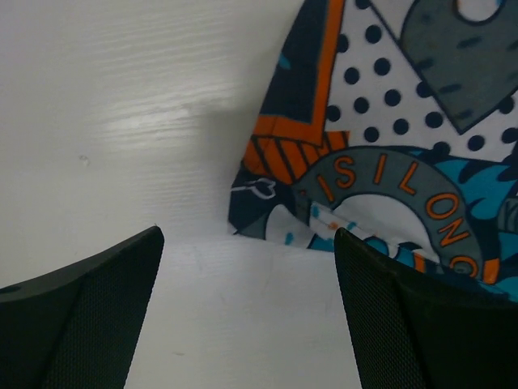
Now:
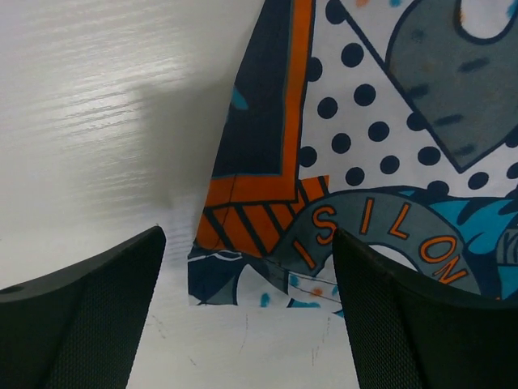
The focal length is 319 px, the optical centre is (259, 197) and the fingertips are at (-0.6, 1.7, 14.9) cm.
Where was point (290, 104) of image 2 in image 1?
[322, 70]
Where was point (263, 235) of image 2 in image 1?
[294, 165]
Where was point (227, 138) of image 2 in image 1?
[273, 88]
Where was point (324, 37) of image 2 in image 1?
[352, 19]
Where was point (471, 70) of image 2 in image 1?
[467, 47]
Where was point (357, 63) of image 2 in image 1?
[377, 41]
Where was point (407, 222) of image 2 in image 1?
[415, 179]
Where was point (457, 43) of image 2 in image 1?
[456, 25]
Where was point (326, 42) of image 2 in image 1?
[353, 23]
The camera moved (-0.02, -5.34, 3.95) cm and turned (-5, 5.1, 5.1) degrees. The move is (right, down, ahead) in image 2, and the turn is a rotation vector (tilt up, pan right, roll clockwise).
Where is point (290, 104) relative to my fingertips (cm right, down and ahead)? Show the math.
Match in image 1: (322, 70)
Lens distortion: small
Corrected for the turn = (322, 70) rotated by (5, -5.1, -5.1) degrees = (282, 34)
Shift in y = 34 - 104 = -70 px
Pixels from centre = 34 - 197 = -163 px
Depth = (focal length * move down - pixels from centre * move ahead) / shift = (319 * (-5.34) - (-163) * 3.95) / (-70) = (-1703.46 - (-643.85)) / (-70) = -1059.61 / (-70) = 15.1 cm
Right of the camera = (x - centre x) * depth / focal length = (290 - 259) * 15.1 / 319 = 1.5 cm
Down from the camera = (y - centre y) * depth / focal length = (104 - 197) * 15.1 / 319 = -4.4 cm
From the fingertips = (right, down, depth) - fingertips = (1.5, -4.4, 15.1) - (-0.6, 1.7, 14.9) = (2.1, -6.1, 0.2) cm
Between the fingers? no
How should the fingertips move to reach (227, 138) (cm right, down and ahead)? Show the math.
Match in image 1: (273, 88)
Lens distortion: small
Corrected for the turn = (273, 88) rotated by (5, -5.1, -5.1) degrees = (233, 56)
Shift in y = 56 - 138 = -82 px
Pixels from centre = 56 - 197 = -141 px
Depth = (focal length * move down - pixels from centre * move ahead) / shift = (319 * (-5.34) - (-141) * 3.95) / (-82) = (-1703.46 - (-556.95)) / (-82) = -1146.51 / (-82) = 14.0 cm
Right of the camera = (x - centre x) * depth / focal length = (227 - 259) * 14.0 / 319 = -1.4 cm
Down from the camera = (y - centre y) * depth / focal length = (138 - 197) * 14.0 / 319 = -2.6 cm
From the fingertips = (right, down, depth) - fingertips = (-1.4, -2.6, 14.0) - (-0.6, 1.7, 14.9) = (-0.8, -4.3, -0.9) cm
Between the fingers? no
